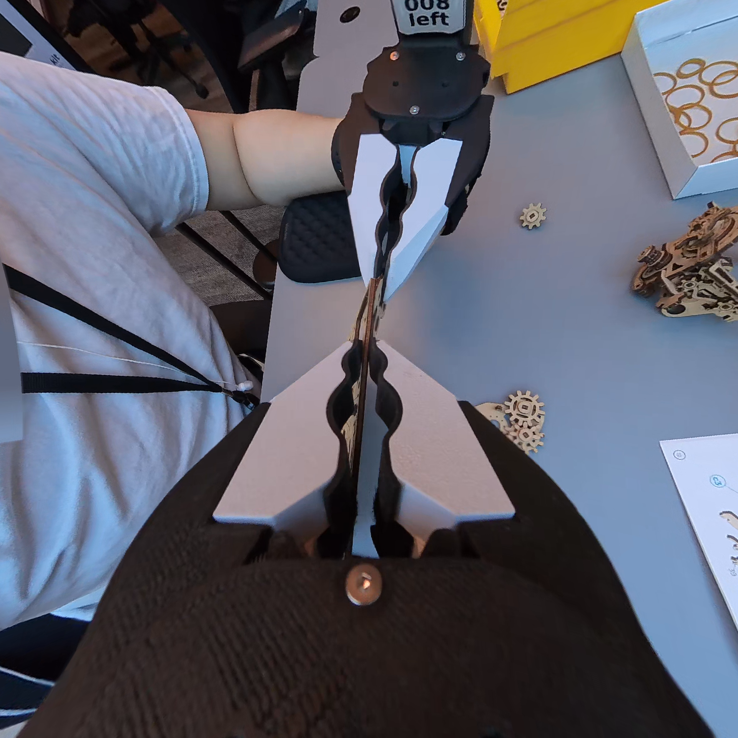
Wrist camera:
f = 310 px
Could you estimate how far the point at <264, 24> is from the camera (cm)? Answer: 88 cm
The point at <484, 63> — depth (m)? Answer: 0.18 m
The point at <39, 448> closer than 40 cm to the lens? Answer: yes
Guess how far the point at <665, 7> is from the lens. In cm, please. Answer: 28 cm
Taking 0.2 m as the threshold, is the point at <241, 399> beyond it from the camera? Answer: yes
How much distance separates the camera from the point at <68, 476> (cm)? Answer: 23 cm
